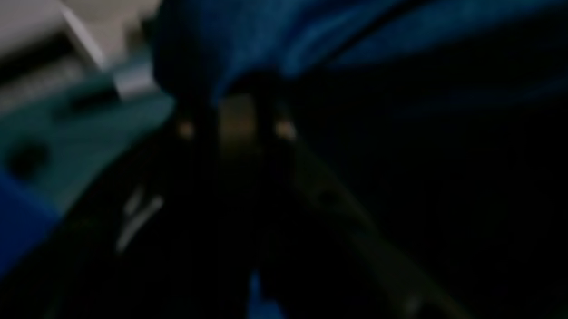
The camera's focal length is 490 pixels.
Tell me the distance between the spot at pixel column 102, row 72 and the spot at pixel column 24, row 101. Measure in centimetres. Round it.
Around 7 centimetres, point to point.
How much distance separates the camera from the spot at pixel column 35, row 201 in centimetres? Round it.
It's about 31 centimetres away.
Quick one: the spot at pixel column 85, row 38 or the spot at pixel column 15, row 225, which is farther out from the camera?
the spot at pixel column 85, row 38
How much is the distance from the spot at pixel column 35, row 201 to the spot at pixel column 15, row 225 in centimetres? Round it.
The distance is about 2 centimetres.
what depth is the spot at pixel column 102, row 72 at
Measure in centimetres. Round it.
41 centimetres, roughly.
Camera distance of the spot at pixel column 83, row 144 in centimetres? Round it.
Maybe 38 centimetres.
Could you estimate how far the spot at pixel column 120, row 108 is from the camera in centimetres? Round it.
39 centimetres or so.
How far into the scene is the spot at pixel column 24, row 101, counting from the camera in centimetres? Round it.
Looks like 39 centimetres.
